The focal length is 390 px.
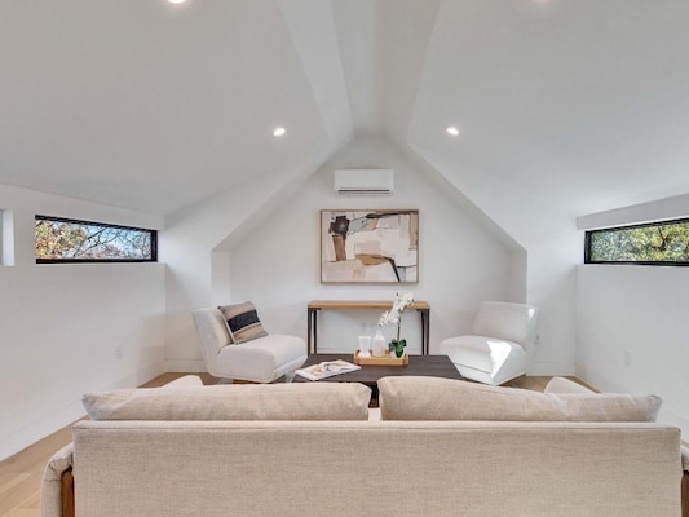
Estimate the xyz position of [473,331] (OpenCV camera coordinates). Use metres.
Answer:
(1.38, 0.78, 4.10)

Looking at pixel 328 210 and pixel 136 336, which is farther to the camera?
pixel 328 210

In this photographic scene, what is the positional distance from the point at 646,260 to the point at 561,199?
0.93 m

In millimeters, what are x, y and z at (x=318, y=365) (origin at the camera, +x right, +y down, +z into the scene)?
(-184, 783, 2881)

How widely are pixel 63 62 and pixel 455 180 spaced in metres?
3.24

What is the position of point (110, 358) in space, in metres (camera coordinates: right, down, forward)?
(-2.00, 0.86, 3.48)

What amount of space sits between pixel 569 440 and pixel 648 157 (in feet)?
7.17

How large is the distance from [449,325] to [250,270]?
8.00 feet

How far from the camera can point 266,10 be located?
1992 mm

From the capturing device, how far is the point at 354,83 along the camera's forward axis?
10.4 feet

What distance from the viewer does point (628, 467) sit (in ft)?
3.66

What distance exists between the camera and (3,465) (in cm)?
240

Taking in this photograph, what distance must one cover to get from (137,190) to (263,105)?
1.42 metres

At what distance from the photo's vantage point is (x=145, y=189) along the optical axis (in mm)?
3490

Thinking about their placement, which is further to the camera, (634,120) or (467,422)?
(634,120)

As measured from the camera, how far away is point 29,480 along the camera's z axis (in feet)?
7.38

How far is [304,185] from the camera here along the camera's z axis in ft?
15.3

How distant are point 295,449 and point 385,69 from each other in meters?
2.65

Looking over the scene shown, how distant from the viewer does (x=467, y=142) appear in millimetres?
3463

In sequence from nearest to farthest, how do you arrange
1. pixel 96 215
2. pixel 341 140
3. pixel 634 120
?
pixel 634 120 < pixel 96 215 < pixel 341 140

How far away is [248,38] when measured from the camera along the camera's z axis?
2120 millimetres

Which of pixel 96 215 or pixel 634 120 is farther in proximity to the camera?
pixel 96 215

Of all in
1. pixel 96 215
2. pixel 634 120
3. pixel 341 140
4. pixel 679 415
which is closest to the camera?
pixel 634 120
